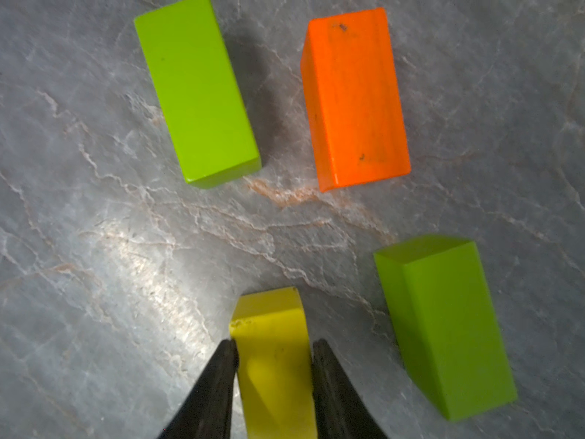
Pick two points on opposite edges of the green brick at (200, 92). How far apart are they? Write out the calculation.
True size ≈ 2.9 cm
Edges: (160, 105), (236, 81)
Apparent size = sqrt((236 - 160)^2 + (105 - 81)^2) = 80 px
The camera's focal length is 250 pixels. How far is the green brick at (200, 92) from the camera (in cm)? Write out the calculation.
Distance = focal length * true size / apparent size = 250 * 2.9 / 80 = 9.1 cm
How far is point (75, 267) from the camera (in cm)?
12.1
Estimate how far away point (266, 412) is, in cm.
9.1
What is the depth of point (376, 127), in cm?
9.3
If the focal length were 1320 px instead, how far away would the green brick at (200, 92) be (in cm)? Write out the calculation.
Distance = focal length * true size / apparent size = 1320 * 2.9 / 80 = 47.9 cm
